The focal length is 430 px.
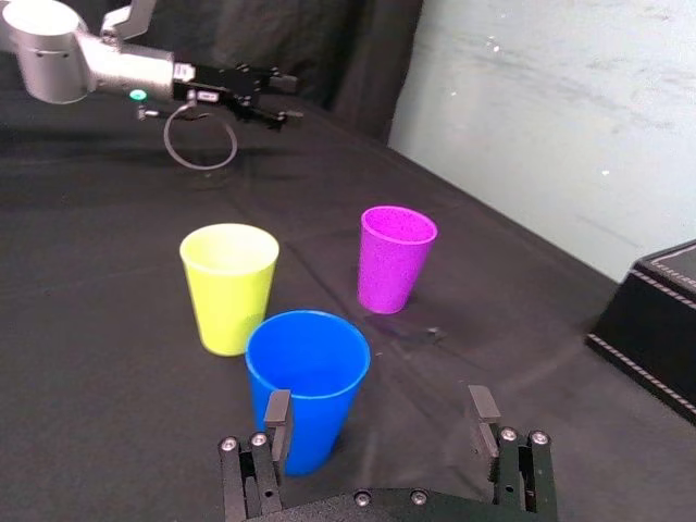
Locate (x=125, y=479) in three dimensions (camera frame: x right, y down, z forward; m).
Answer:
(-0.124, 0.115, 0.231)

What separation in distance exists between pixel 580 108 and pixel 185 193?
26.48 inches

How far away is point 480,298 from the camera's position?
43.0 cm

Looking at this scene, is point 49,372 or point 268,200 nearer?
point 49,372

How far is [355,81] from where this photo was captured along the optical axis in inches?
39.63

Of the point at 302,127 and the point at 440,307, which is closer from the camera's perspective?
the point at 440,307

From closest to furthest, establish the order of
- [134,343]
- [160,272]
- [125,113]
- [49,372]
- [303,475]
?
[303,475] → [49,372] → [134,343] → [160,272] → [125,113]

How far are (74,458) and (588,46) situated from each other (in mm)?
877

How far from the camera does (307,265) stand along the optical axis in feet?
1.409

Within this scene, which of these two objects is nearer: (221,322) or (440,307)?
(221,322)

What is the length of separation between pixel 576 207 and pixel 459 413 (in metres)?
0.624

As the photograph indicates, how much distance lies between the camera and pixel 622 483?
280 millimetres

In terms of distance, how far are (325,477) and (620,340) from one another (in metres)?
0.280

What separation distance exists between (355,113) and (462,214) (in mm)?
554

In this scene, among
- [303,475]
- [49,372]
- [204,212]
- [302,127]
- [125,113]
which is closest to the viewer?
[303,475]

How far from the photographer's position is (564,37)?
2.450ft

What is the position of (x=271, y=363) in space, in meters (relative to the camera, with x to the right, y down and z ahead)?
(-0.047, 0.056, 0.249)

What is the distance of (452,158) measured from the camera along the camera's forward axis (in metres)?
1.012

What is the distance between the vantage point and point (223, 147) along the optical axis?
65.7 cm

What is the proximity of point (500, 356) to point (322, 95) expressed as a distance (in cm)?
83.3

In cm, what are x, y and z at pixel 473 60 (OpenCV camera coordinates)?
(26.0, -44.6, 91.4)

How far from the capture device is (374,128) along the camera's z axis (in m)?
1.011

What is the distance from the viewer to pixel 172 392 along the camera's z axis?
28.2cm
